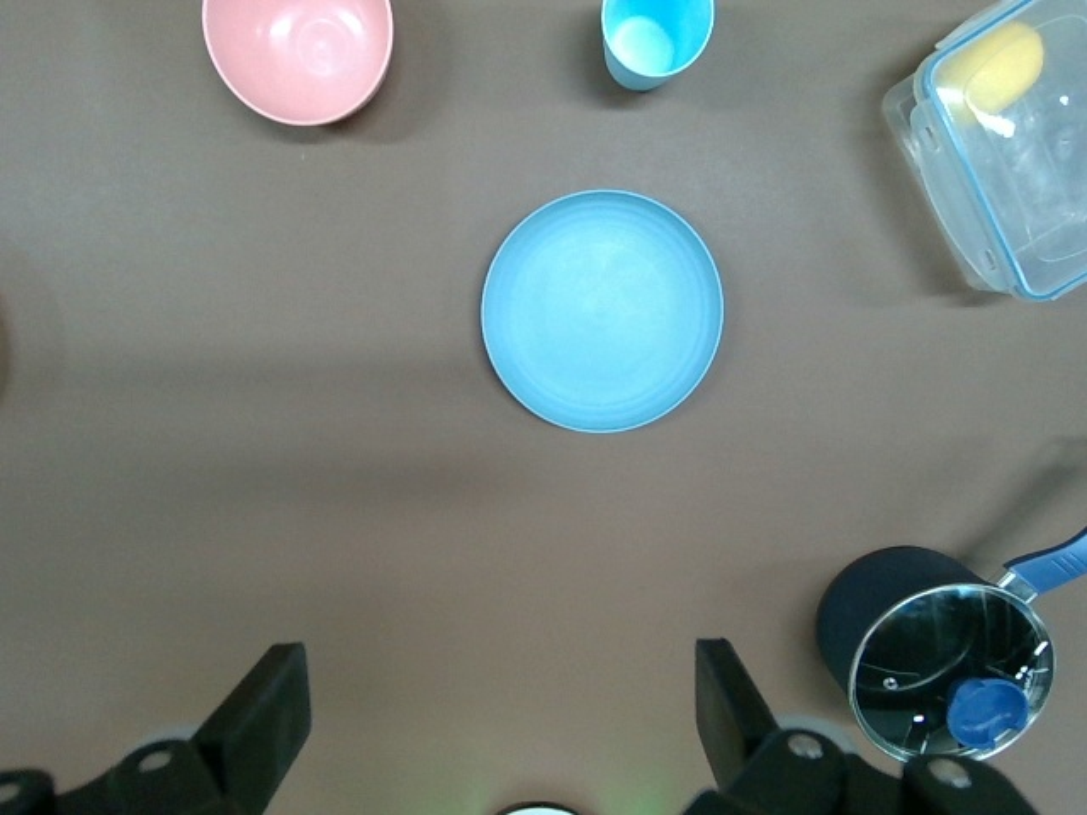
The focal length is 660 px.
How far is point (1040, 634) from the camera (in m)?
0.54
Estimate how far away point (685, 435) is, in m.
0.58
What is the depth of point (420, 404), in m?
0.58
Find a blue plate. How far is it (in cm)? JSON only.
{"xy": [602, 311], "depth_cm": 55.9}
